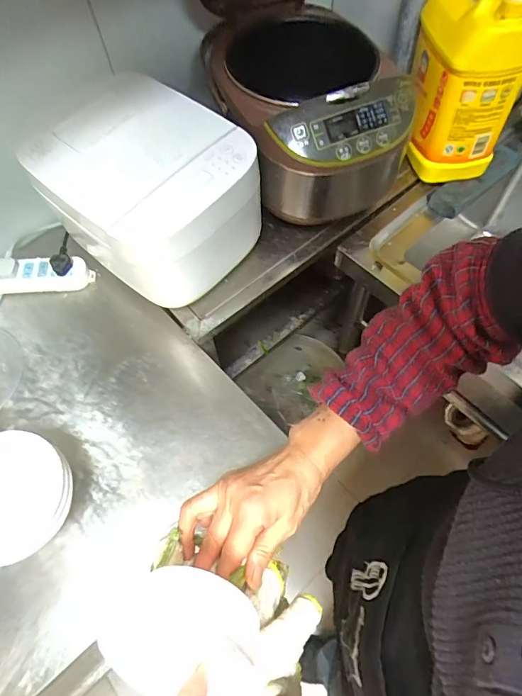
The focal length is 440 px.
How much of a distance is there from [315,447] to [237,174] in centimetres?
35.7

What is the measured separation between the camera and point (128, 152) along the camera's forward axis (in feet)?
1.89

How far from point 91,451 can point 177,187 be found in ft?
1.23

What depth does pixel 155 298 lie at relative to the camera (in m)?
0.64

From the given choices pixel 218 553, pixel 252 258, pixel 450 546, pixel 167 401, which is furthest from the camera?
pixel 252 258

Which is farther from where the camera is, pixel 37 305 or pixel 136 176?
pixel 37 305

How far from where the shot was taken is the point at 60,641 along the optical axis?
1.681 ft

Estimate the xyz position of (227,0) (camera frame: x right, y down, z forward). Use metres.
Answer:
(-0.052, -0.540, 0.681)

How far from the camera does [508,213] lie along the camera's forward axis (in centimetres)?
101.6

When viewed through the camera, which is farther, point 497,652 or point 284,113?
point 284,113

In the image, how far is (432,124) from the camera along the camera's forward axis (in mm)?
725

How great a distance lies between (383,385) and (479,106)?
541 millimetres

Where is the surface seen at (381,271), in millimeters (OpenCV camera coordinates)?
(202, -129, 732)

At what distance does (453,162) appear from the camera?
0.75 meters

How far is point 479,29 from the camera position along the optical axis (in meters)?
0.59

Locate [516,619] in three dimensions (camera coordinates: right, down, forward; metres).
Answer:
(0.124, 0.132, 0.213)

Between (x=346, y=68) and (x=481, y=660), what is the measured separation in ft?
2.66

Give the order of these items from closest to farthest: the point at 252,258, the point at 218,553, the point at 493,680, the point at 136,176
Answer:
the point at 493,680, the point at 218,553, the point at 136,176, the point at 252,258

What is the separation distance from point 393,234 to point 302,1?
0.41m

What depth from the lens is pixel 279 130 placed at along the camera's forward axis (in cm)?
58.1

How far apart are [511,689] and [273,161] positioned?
1.956 feet

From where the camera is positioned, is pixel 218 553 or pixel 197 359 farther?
pixel 197 359

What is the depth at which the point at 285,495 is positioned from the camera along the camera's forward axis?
0.38 metres
